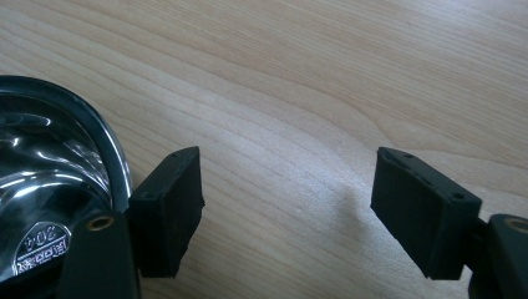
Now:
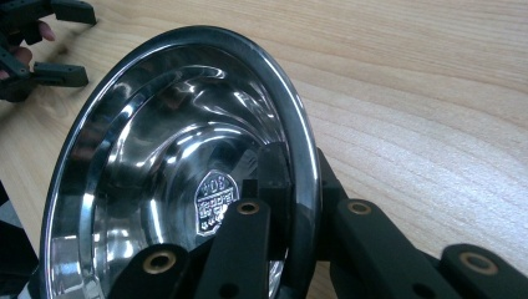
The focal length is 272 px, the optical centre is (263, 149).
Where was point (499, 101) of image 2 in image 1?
[331, 108]
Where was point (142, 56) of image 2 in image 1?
out of view
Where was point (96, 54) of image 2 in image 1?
out of view
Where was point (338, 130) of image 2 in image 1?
[202, 125]
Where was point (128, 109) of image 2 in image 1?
out of view
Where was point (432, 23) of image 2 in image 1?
[289, 35]
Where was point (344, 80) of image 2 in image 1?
[211, 77]
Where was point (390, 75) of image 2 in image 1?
[252, 77]
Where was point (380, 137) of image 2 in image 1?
[239, 134]
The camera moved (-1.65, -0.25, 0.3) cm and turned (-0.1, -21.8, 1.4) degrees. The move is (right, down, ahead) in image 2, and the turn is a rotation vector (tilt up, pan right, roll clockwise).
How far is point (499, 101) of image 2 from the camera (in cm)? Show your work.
Match in image 1: (331, 108)
Lens distortion: small
Without the rotation = (331, 108) rotated by (0.1, 21.8, -1.4) degrees = (458, 96)
Disparity in x = 458 - 499 = -41 px
Pixels from centre = 458 - 263 = 195 px
Depth = (focal length * move right - pixels from centre * move ahead) / disparity = (272 * (-1.65) - 195 * 0.3) / (-41) = (-448.8 - 58.5) / (-41) = -507.3 / (-41) = 12.4 cm
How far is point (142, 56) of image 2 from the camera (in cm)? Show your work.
Match in image 1: out of view, so can't triangulate
Depth by eye: about 13.7 cm
